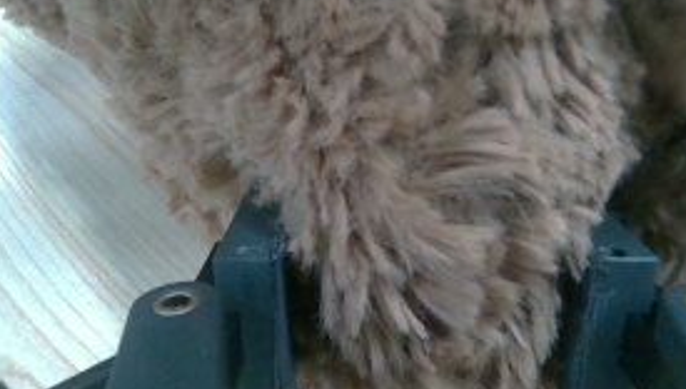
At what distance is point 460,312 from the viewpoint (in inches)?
2.87

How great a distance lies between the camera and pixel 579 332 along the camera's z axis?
0.07 meters

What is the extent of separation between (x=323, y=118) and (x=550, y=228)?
3.4 centimetres

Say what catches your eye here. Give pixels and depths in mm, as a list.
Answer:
- brown teddy bear (422, 130): 72 mm

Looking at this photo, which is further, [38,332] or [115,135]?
[115,135]

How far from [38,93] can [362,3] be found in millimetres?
189

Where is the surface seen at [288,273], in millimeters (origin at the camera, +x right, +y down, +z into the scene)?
(-8, 11, 80)

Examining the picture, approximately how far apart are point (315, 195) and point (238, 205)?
0.03 m

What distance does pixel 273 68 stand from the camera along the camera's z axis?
7.9cm

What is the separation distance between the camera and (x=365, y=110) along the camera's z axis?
0.07m

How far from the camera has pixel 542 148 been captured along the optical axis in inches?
2.79

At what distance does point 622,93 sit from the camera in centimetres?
7.3

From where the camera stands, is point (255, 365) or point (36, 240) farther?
point (36, 240)

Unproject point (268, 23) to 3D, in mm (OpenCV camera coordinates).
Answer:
(-11, -25, 80)

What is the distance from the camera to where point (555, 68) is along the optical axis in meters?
0.07

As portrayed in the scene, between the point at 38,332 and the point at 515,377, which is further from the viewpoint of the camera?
the point at 38,332

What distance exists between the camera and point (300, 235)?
0.08 meters
